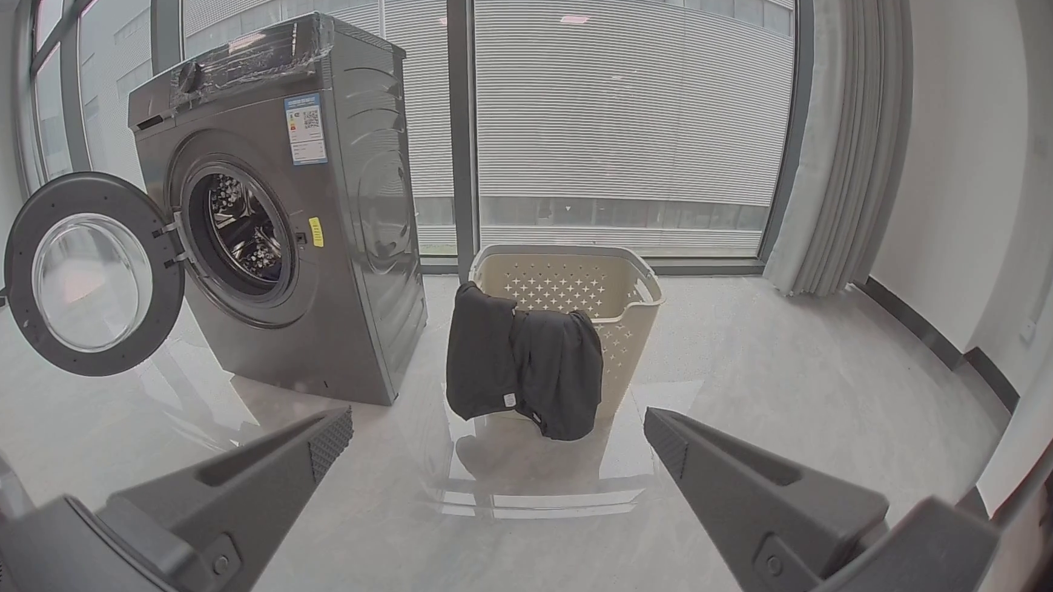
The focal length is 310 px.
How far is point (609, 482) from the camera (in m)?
0.53
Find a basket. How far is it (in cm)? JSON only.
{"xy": [612, 284], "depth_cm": 75.7}
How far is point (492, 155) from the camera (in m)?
1.20
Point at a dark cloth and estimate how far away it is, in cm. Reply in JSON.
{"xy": [535, 365], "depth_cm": 54.0}
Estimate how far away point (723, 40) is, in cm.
92.9
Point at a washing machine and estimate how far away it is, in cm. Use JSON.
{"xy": [273, 142], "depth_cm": 44.3}
